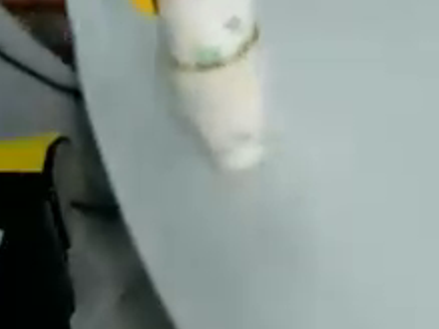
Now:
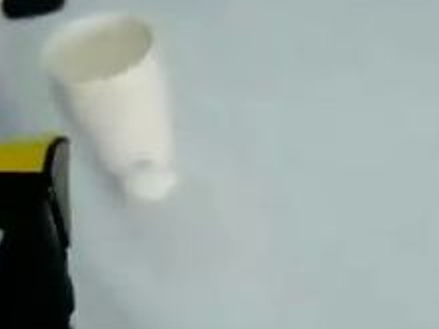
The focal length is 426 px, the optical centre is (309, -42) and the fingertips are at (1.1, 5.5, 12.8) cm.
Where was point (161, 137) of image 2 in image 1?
[254, 107]
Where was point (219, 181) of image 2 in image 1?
[302, 157]
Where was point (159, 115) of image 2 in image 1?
[254, 84]
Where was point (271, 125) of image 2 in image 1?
[354, 106]
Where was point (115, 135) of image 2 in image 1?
[213, 103]
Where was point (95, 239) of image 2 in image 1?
[185, 202]
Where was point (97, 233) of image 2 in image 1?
[189, 203]
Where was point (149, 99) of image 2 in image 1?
[247, 67]
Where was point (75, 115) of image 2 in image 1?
[175, 80]
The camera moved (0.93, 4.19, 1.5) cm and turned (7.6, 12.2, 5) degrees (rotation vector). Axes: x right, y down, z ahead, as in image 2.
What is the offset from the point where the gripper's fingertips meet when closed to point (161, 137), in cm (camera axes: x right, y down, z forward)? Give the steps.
In image 1: (254, 107)
Lens distortion: too large to triangulate
Depth ≈ 22.4 cm
Right of the camera ≈ -8.7 cm
Down from the camera ≈ 10.6 cm
Offset = (right, down, depth) − fingertips = (-8.7, 10.6, 22.4) − (1.1, 5.5, 12.8) = (-9.8, 5.1, 9.6) cm
Would closing now pinch that exact spot? no
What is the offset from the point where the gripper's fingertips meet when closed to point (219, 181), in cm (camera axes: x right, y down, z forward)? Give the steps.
In image 1: (302, 157)
Lens distortion: too large to triangulate
Depth ≈ 26.2 cm
Right of the camera ≈ -6.3 cm
Down from the camera ≈ 15.5 cm
Offset = (right, down, depth) − fingertips = (-6.3, 15.5, 26.2) − (1.1, 5.5, 12.8) = (-7.4, 10.0, 13.4) cm
Would closing now pinch that exact spot? no
